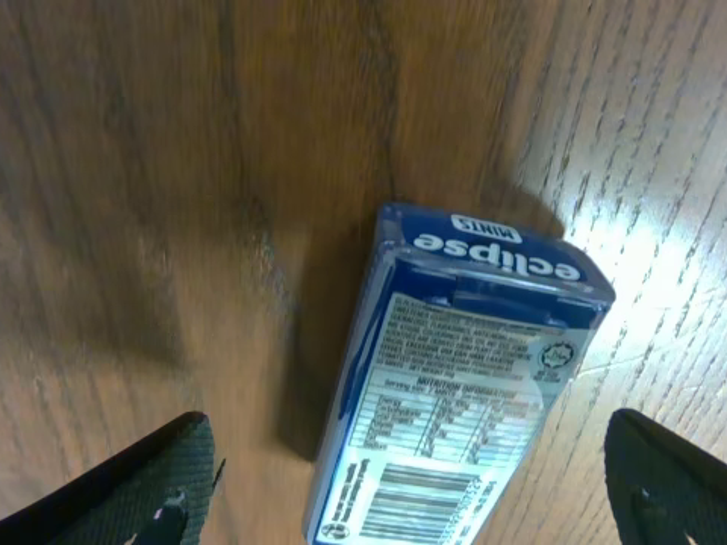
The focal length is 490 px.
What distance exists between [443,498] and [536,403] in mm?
29

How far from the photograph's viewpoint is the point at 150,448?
8.0cm

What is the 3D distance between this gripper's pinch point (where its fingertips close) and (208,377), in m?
0.05

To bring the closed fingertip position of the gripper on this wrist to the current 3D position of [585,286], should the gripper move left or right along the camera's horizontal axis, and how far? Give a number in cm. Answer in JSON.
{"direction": "right", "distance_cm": 2.6}

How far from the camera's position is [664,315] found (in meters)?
0.10

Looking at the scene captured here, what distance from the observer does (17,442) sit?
0.12 metres

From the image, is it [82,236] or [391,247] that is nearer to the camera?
[391,247]

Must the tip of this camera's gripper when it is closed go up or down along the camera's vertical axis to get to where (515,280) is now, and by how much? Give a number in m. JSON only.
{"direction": "up", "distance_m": 0.033}

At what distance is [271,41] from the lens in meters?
0.08

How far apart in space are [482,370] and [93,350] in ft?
0.27

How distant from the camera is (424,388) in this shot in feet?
0.26

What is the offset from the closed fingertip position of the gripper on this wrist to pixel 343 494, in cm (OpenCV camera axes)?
(-1.1, 0.8, 0.0)

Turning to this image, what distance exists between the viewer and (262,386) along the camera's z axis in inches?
4.48

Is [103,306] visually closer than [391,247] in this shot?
No

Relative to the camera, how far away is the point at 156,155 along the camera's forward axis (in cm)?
8.7

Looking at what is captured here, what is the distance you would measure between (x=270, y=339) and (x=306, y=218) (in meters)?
0.03

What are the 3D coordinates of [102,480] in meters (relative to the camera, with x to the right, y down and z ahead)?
(-0.036, 0.029, 0.071)

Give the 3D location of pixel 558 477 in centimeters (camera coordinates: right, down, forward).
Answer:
(5.3, 5.5, 12.8)

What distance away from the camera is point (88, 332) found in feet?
0.35

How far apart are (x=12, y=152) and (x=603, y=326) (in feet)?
0.38

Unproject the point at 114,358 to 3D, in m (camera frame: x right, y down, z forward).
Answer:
(-0.054, 0.019, 0.111)

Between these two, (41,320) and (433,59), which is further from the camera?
(41,320)

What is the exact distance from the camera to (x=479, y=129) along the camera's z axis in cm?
8.2

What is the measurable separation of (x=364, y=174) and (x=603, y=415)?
84 mm

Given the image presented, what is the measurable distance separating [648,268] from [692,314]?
0.02 meters
